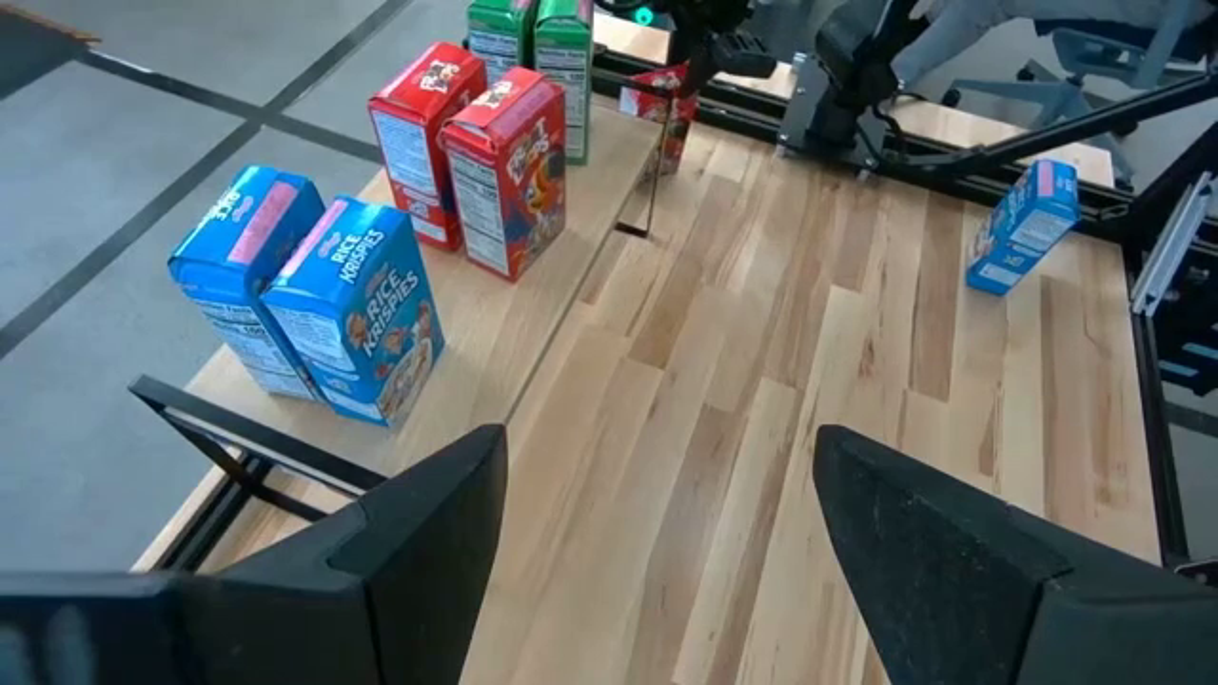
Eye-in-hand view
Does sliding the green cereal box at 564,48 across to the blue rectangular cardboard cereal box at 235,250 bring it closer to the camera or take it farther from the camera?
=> closer
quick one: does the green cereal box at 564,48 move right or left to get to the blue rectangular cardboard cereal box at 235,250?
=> left
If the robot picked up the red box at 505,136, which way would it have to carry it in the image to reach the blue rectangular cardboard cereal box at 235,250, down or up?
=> down
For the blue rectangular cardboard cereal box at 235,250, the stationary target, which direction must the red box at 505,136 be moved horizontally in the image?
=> left
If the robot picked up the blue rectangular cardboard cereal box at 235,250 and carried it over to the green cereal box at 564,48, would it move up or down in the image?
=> up
